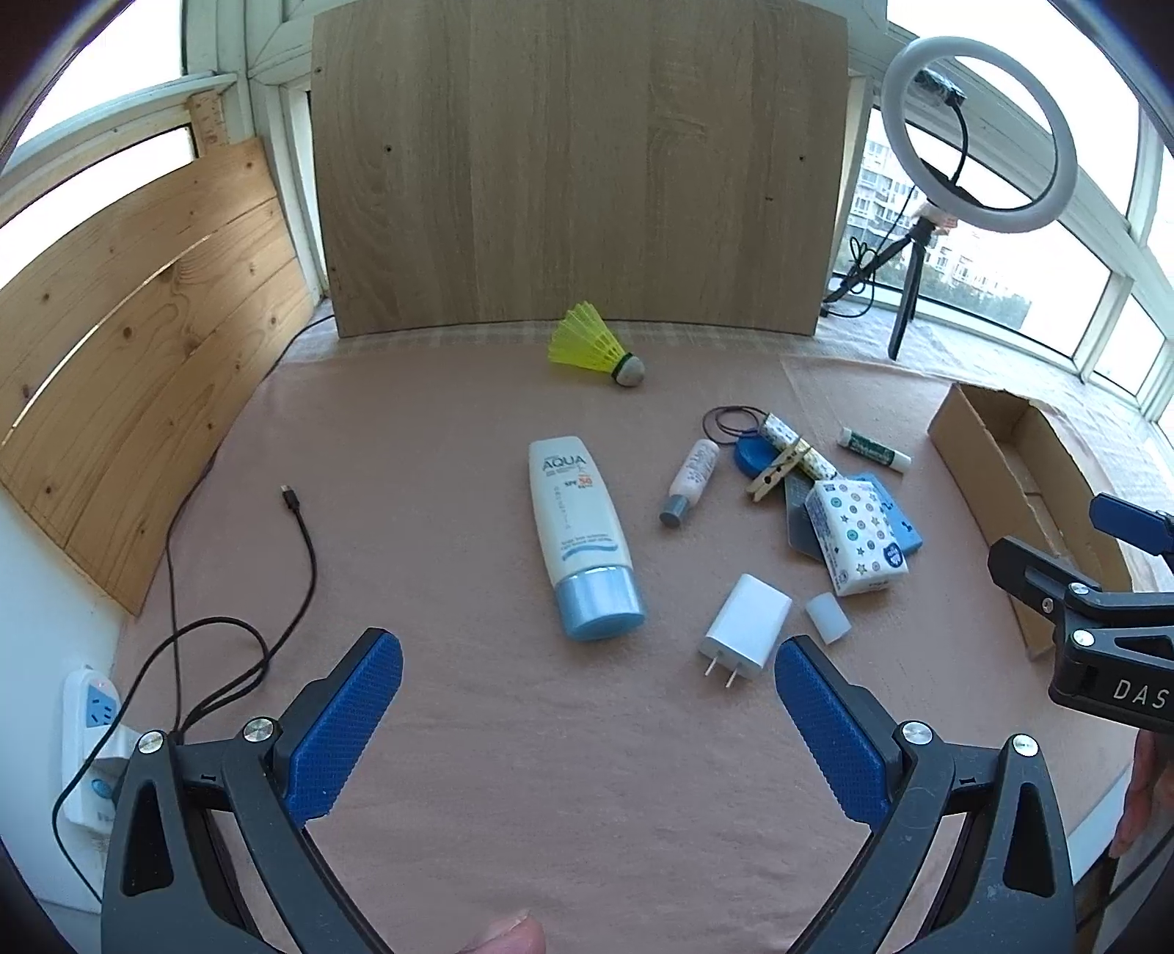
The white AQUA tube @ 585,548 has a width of 4.5 cm.
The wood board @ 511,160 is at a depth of 33.5 cm.
